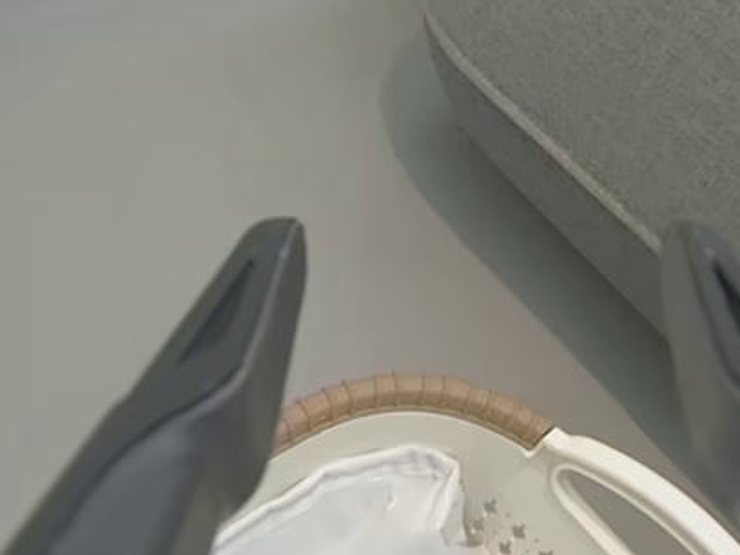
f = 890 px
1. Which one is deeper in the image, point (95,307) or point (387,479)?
Point (95,307).
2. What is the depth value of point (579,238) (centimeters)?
About 43.0 cm.
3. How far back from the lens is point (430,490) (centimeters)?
About 29.7 cm.
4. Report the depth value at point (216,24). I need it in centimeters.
About 56.6 cm.
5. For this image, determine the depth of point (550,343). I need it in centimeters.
About 47.4 cm.
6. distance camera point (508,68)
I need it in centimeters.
About 39.3 cm.
